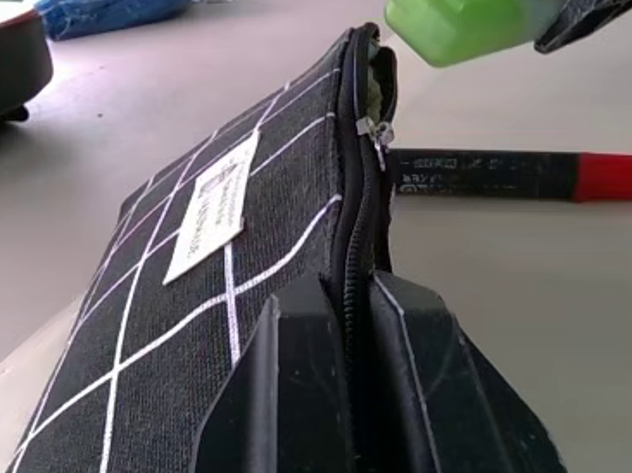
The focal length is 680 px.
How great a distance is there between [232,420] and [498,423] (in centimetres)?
2.6

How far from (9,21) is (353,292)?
1.135ft

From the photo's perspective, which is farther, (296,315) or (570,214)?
(570,214)

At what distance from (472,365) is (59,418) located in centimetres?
11.3

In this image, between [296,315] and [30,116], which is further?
[30,116]

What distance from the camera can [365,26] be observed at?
6.91 inches

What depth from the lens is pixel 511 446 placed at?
64 mm

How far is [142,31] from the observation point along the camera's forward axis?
0.622 meters

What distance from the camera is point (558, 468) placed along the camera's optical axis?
0.208 ft

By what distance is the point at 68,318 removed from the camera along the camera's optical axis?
23.8 centimetres

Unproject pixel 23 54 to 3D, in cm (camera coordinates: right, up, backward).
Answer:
(-16.6, 10.3, -38.3)

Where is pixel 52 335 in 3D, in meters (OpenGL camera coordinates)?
(-0.091, -0.034, -0.230)

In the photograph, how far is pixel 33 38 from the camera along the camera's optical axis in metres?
0.395

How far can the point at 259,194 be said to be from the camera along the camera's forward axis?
0.163m

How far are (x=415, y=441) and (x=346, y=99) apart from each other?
10.6 centimetres

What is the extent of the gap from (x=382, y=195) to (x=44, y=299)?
0.169 metres

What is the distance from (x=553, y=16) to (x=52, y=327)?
0.191 meters

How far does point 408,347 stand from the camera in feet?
0.243

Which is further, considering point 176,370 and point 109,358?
point 109,358

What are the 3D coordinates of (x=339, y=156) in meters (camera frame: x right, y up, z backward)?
(0.005, 0.016, -0.141)

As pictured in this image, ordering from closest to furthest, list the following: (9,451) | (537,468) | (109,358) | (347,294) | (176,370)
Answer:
(537,468) → (347,294) → (176,370) → (109,358) → (9,451)

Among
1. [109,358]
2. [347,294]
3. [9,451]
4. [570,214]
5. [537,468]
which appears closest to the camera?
[537,468]

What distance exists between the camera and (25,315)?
9.55 inches
